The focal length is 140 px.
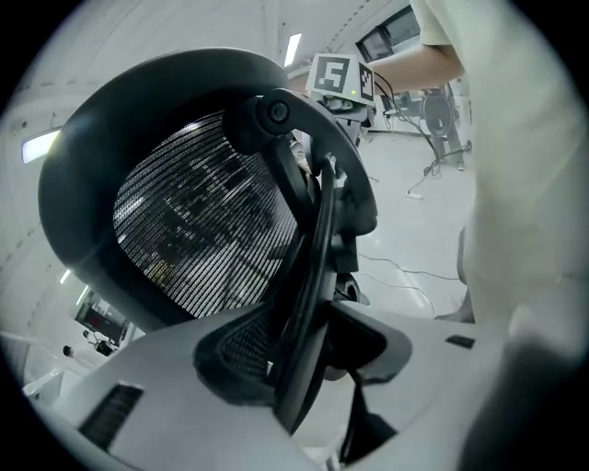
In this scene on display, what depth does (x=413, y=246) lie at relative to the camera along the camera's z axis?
0.992 m

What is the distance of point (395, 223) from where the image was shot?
4.027 feet

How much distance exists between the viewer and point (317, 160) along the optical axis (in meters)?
0.250

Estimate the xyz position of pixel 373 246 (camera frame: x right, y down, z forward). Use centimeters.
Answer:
(72.7, 10.7, 122.0)

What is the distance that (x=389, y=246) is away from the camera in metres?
1.128

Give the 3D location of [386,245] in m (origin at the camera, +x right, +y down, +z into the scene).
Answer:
(0.826, 0.095, 1.153)

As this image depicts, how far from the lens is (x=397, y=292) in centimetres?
86.4

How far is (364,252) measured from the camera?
1.227 m

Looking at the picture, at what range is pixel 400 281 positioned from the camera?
0.899 metres

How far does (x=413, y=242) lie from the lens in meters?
1.007

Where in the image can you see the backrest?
[202, 222]

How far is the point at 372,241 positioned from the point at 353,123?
1277 mm
